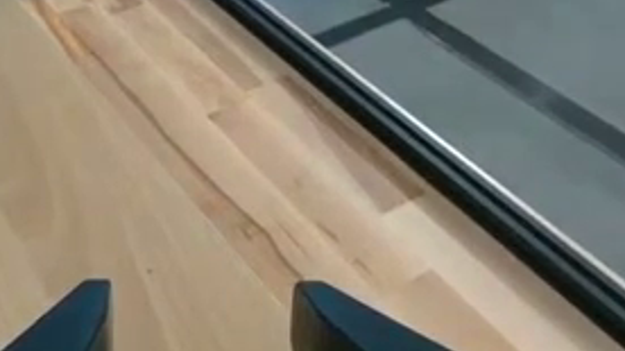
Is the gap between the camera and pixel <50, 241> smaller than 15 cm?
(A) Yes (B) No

B

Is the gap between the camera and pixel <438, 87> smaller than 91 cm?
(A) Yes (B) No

B

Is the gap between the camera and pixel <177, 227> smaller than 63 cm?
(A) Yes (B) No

A

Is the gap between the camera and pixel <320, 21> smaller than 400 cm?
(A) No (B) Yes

B

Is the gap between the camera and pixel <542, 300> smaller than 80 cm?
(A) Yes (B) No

A

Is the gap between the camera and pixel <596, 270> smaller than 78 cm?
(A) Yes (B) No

A

